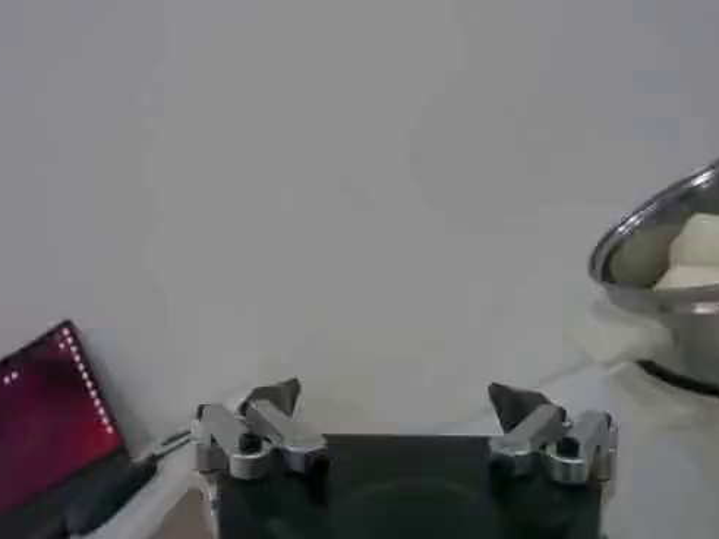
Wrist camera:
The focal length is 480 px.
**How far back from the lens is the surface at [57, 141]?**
0.812 m

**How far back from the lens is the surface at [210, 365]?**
0.822 m

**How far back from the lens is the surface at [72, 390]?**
0.856 m

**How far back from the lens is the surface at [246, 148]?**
0.743 m

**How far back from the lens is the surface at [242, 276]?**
0.782 m

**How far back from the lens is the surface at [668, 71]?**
0.592 m

